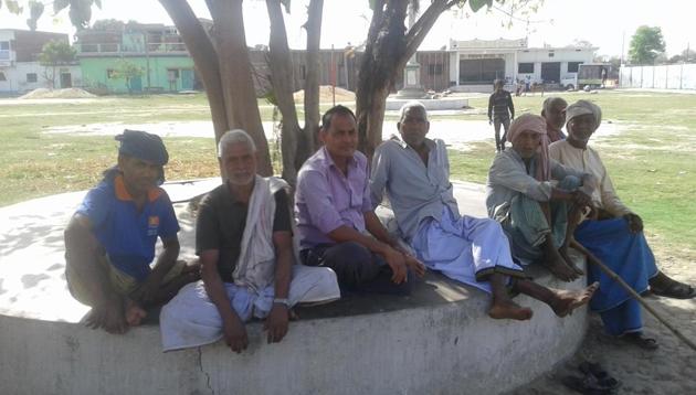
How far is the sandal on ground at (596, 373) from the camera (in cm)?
365.9
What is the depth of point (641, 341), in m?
4.137
